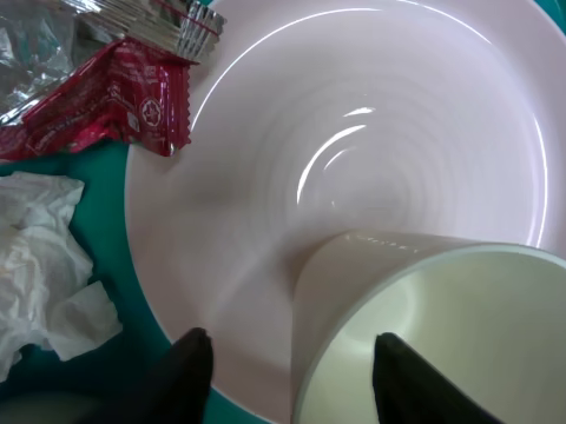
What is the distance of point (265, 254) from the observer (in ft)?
0.514

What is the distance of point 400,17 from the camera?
0.148m

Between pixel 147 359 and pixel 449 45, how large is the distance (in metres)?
0.175

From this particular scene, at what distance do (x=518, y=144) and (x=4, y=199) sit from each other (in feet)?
0.622

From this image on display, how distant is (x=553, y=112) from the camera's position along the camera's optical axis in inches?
6.02

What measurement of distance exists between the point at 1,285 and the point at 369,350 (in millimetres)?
139

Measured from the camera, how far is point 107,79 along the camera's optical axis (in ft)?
0.366

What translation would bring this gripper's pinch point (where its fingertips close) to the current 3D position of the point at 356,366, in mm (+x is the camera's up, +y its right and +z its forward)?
(-31, 29, 64)

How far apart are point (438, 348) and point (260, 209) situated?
0.295ft

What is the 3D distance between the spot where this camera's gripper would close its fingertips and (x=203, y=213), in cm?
7.2

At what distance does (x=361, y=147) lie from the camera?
157 mm

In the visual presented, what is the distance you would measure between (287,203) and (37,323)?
99 millimetres

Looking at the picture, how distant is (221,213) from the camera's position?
0.152 m

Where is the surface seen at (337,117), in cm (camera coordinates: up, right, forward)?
(3.8, 2.2, 15.4)

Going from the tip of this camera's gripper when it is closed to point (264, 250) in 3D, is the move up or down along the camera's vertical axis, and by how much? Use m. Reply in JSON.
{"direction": "up", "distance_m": 0.018}

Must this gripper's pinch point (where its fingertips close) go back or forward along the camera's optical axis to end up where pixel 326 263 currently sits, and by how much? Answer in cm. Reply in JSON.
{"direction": "forward", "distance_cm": 4.9}

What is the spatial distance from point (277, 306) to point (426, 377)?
9.5cm

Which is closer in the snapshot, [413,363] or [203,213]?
[413,363]

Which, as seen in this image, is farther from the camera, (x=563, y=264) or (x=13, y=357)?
(x=13, y=357)

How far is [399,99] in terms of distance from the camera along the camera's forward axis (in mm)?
155

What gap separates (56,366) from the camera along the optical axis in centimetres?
15.0

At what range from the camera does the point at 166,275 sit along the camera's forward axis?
14.5 cm

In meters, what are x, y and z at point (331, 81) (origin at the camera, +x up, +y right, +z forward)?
(0.052, 0.019, 0.151)

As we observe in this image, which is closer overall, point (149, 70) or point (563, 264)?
point (563, 264)

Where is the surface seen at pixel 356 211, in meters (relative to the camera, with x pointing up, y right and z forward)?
(0.000, 0.031, 0.159)

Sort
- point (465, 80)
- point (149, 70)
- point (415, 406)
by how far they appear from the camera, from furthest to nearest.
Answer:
point (465, 80) → point (149, 70) → point (415, 406)

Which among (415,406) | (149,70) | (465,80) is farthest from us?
(465,80)
